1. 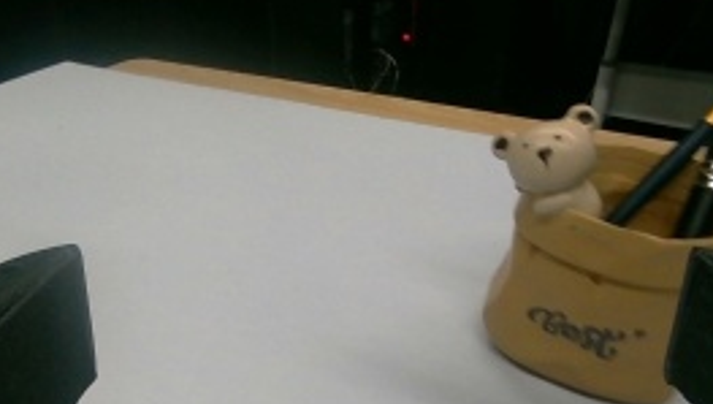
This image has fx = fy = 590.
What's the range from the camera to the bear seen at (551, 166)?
0.196 m.

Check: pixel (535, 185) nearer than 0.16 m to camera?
No.

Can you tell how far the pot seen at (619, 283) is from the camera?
0.198 m.

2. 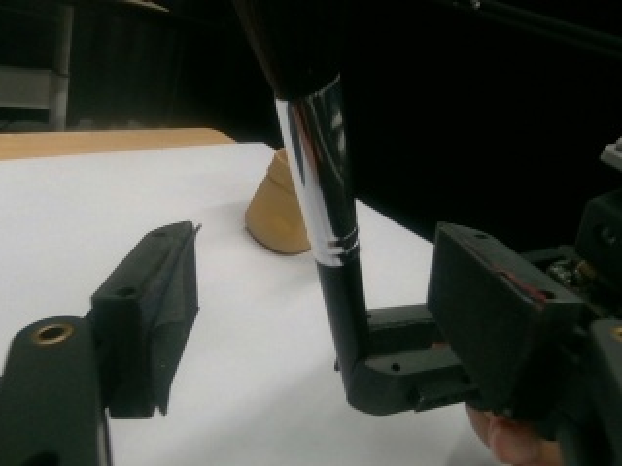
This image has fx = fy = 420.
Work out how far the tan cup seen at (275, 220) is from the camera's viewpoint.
0.372 m.

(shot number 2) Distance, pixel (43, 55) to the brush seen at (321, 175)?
1.837 m.

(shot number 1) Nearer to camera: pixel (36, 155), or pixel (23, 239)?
Pixel (23, 239).

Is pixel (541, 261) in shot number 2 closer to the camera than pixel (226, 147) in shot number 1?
Yes.

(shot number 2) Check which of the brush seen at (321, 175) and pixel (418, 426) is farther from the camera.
Pixel (418, 426).

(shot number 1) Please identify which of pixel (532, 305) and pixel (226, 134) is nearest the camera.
Pixel (532, 305).

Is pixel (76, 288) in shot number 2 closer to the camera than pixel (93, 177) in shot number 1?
Yes.

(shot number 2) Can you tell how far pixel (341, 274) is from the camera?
0.110 m.

